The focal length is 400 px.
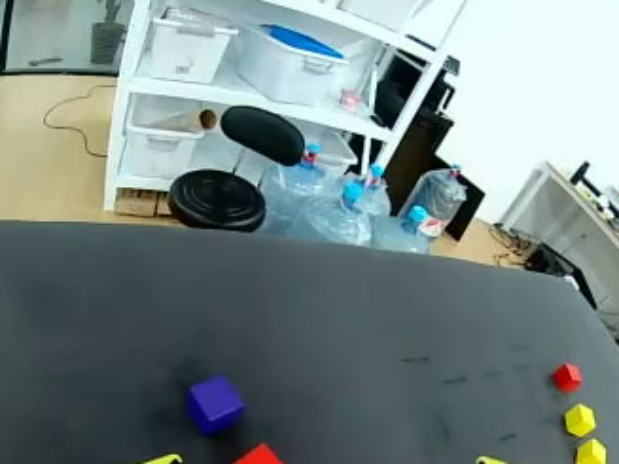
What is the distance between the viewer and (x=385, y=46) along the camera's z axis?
6.007ft

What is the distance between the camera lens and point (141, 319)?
0.319 m

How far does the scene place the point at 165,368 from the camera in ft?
0.952

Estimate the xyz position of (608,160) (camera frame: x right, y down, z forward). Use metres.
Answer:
(2.291, -0.705, 2.459)

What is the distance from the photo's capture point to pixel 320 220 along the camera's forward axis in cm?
131.7

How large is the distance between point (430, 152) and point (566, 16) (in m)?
1.343

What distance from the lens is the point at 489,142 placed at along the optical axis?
237.9cm

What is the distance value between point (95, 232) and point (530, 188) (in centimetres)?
288.8

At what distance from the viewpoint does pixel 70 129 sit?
1909mm

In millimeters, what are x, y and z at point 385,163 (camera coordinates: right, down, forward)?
(339, -319, 1789)

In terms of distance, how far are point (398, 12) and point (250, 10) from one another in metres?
0.627

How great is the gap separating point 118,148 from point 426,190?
5.107ft

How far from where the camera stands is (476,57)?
6.610 feet

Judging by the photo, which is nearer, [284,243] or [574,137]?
[284,243]

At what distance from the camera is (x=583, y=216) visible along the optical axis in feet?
8.873

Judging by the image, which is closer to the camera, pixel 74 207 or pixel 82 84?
pixel 74 207

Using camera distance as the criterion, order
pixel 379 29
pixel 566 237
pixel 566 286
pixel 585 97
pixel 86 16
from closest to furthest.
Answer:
1. pixel 566 286
2. pixel 379 29
3. pixel 585 97
4. pixel 86 16
5. pixel 566 237

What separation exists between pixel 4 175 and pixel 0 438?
5.921 ft

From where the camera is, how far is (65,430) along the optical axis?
215 millimetres

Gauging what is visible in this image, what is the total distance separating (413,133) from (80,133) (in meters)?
1.750

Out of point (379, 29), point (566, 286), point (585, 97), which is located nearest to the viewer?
point (566, 286)

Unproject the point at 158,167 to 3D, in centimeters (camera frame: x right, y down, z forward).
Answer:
(-58.6, -27.1, 147.6)

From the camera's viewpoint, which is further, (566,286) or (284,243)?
(566,286)
